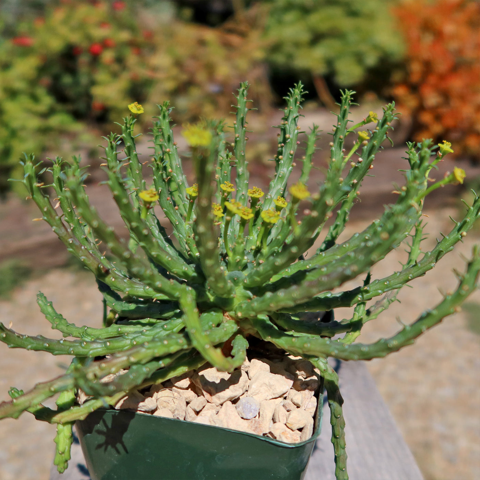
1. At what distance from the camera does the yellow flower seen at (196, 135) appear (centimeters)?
23.0 centimeters.
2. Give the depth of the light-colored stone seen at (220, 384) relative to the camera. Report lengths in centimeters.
29.6 centimeters.
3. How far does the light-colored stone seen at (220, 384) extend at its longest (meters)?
0.023 meters.
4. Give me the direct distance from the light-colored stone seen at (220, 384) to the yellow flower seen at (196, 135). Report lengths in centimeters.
11.5 centimeters.
